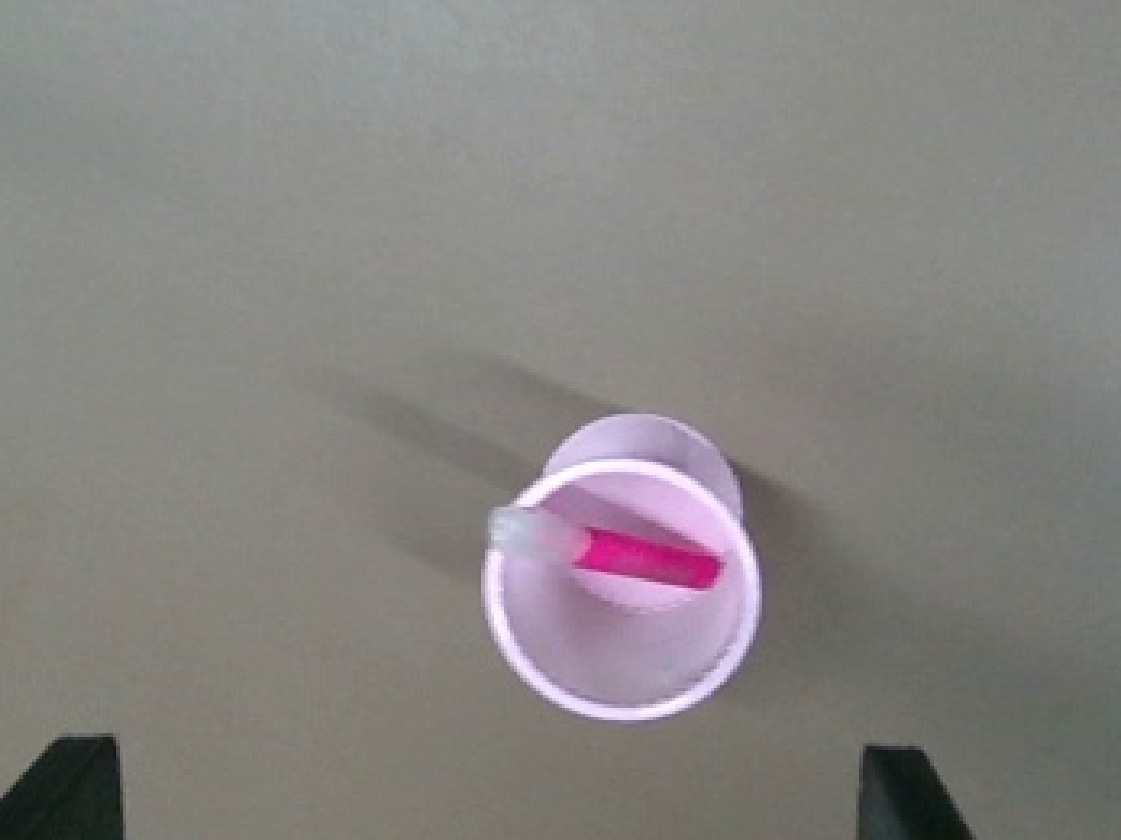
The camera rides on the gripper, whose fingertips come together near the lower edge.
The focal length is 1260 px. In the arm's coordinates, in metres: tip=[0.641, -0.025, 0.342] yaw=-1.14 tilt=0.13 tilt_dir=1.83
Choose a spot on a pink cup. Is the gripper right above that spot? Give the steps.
Pink cup: pixel (612, 647)
Where the gripper would land: (654, 445)
Error right in the image: about -0.013 m
Error up in the image: about -0.070 m
Image right, in the arm's axes = (cos(yaw), sin(yaw)) = (cos(-1.14), sin(-1.14)) = (0.418, -0.909)
Image up, in the arm's axes = (-sin(yaw), cos(yaw)) = (0.909, 0.418)
Move = error right * image right + error up * image up = -0.013 * (0.418, -0.909) + (-0.070) * (0.909, 0.418) = (-0.069, -0.017) m
New position = tip + move = (0.641, -0.025) + (-0.069, -0.017) = (0.572, -0.042) m
Distance to move = sqrt((-0.069)^2 + (-0.017)^2) = 0.071 m
Lined up (within 0.02 m)? 0.071 >= 0.02, so no
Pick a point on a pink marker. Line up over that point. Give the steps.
Pink marker: pixel (518, 528)
Where the gripper would land: (654, 445)
Error right in the image: about -0.037 m
Error up in the image: about -0.012 m
Image right, in the arm's axes = (cos(yaw), sin(yaw)) = (cos(-1.14), sin(-1.14)) = (0.418, -0.909)
Image up, in the arm's axes = (-sin(yaw), cos(yaw)) = (0.909, 0.418)
Move = error right * image right + error up * image up = -0.037 * (0.418, -0.909) + (-0.012) * (0.909, 0.418) = (-0.026, 0.029) m
New position = tip + move = (0.641, -0.025) + (-0.026, 0.029) = (0.615, 0.004) m
Distance to move = sqrt((-0.026)^2 + 0.029^2) = 0.039 m
Lined up to begin with (within 0.02 m)? 0.039 >= 0.02, so no
